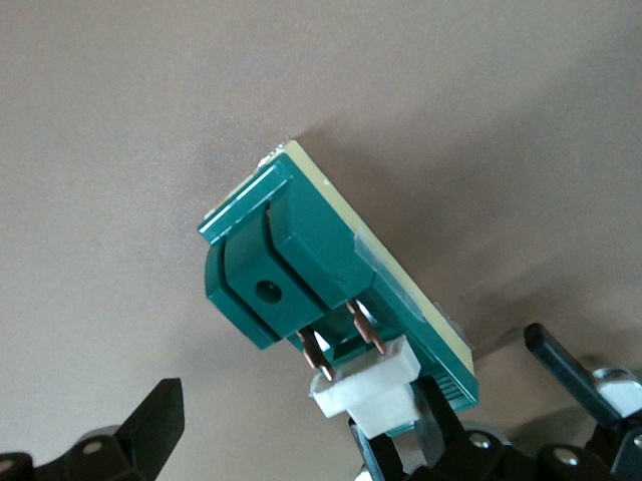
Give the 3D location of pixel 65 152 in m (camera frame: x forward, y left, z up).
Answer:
(0.162, 0.109, 0.038)

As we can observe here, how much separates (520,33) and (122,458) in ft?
0.535

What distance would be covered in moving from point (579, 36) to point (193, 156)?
0.135 m

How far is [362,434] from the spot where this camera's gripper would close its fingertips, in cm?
4.5

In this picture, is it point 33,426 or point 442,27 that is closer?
point 442,27

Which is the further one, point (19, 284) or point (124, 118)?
point (19, 284)

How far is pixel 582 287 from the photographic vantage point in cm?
14.7

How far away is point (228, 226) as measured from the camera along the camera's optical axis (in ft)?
0.444

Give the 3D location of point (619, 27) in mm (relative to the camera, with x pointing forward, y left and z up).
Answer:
(111, -85, 62)

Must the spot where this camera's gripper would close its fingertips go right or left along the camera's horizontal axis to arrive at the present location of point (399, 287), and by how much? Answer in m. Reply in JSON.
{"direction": "right", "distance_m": 0.038}

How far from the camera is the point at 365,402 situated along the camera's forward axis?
0.437 ft

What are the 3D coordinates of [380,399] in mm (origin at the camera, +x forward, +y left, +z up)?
(132, -20, -54)

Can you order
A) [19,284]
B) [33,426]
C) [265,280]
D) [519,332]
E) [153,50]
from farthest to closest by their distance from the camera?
[33,426] → [19,284] → [519,332] → [153,50] → [265,280]

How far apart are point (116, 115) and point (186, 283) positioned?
7.7 cm

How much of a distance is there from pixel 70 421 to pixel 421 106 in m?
0.279

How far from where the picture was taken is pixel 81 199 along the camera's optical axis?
171 millimetres

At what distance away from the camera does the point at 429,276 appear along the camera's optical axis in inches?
6.15

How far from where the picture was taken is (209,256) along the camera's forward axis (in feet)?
0.444

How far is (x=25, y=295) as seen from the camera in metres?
0.204

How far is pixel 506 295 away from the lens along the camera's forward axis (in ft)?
0.505

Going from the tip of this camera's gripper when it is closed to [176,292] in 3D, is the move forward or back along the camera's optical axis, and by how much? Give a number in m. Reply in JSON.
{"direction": "forward", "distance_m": 0.020}

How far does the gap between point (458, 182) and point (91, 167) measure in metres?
0.149

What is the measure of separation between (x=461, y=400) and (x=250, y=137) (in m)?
0.127

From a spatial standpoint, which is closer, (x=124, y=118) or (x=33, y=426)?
(x=124, y=118)

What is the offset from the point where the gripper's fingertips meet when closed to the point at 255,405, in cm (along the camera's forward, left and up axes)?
(4.5, 2.6, -2.8)

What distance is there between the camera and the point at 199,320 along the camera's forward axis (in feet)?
0.621

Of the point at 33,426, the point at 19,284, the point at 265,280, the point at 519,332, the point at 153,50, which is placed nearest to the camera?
the point at 265,280
